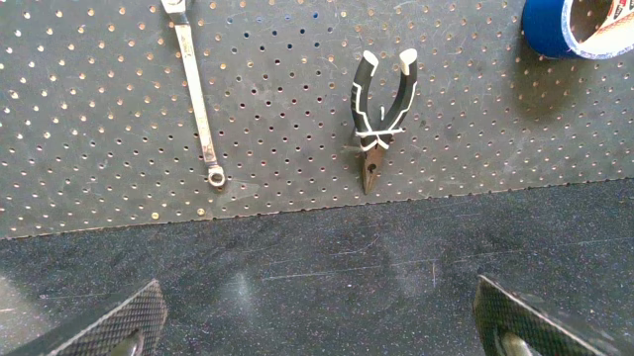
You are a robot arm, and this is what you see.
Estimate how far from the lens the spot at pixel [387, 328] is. 249 millimetres
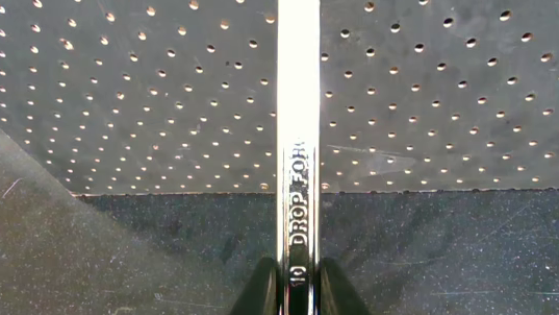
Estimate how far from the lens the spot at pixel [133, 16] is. 193 millimetres
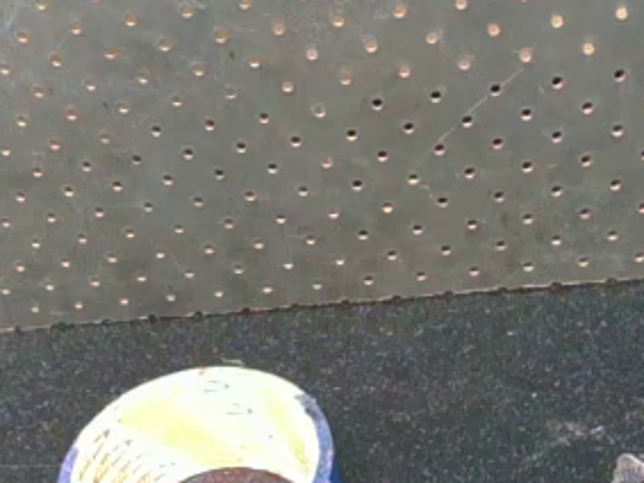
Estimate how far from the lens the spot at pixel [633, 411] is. 303 millimetres
